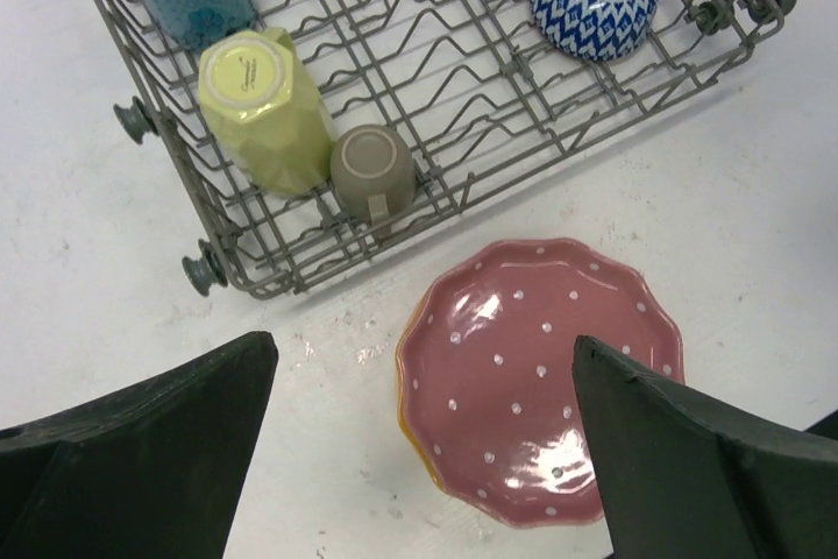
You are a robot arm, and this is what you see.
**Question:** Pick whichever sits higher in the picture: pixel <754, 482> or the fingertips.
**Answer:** The fingertips are higher in the picture.

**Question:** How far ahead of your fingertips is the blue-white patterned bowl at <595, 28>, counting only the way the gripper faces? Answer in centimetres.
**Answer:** The blue-white patterned bowl at <595, 28> is 35.4 centimetres ahead.

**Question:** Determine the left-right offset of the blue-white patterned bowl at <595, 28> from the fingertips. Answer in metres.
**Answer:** Around 0.132 metres right.

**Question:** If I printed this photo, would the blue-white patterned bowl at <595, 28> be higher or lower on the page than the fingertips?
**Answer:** The blue-white patterned bowl at <595, 28> is higher in the photo.

